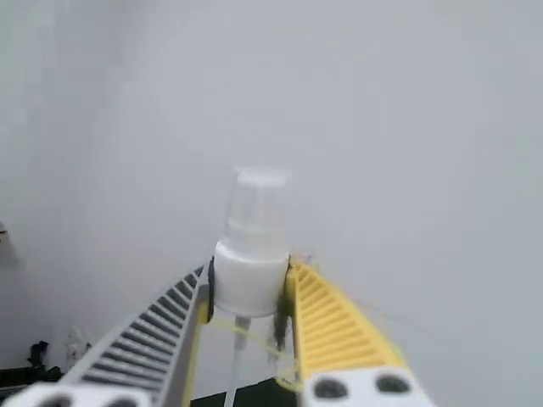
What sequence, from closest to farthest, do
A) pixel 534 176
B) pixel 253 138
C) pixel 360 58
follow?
pixel 534 176 < pixel 360 58 < pixel 253 138

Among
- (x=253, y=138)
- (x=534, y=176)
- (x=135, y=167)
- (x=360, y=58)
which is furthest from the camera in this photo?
(x=135, y=167)

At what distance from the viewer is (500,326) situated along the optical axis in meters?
0.528

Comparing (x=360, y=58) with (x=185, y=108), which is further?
(x=185, y=108)

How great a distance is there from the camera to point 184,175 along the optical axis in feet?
2.735

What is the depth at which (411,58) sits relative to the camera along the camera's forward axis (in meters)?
0.561

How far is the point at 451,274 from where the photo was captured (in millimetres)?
559

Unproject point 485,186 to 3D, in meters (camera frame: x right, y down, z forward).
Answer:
(0.303, -0.016, 0.523)

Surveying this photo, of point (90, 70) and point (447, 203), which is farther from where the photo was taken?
point (90, 70)

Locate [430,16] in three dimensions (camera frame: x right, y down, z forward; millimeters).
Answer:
(237, -253, 541)

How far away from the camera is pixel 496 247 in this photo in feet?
1.717

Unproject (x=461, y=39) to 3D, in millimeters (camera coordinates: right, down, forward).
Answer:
(270, -213, 521)

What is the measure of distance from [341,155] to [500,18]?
10.87 inches

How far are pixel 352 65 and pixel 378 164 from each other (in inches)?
6.34

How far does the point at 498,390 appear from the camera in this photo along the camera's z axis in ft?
1.749

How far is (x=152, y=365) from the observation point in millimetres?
82

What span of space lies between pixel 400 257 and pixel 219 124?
1.373ft

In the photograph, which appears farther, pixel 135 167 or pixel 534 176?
pixel 135 167

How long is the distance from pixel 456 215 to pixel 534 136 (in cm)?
13.7

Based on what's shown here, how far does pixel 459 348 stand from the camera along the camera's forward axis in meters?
0.559

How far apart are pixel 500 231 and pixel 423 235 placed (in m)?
0.097

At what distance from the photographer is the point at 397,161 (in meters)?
0.587

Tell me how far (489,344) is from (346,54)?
1.555ft
